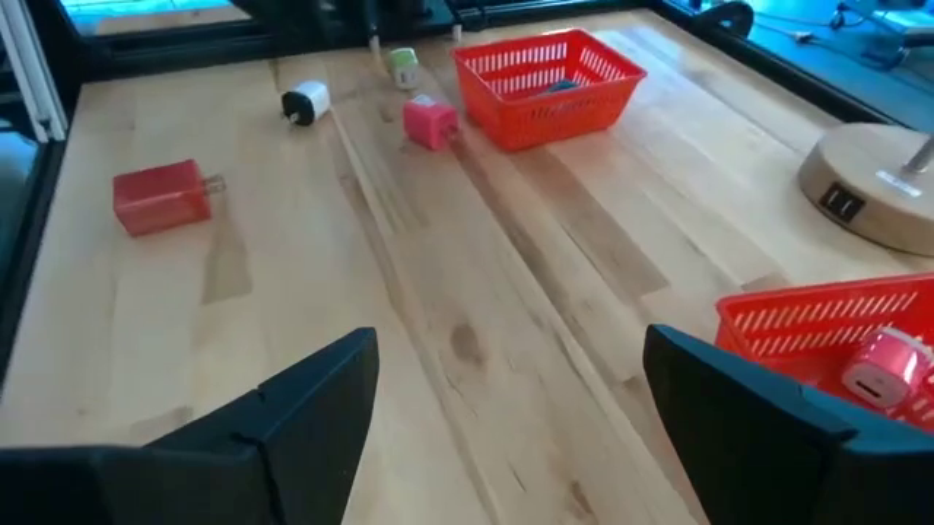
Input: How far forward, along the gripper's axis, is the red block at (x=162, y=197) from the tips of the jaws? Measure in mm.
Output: 233 millimeters ahead.
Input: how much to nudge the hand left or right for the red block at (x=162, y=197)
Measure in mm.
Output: I'd say 236 millimeters to the left.
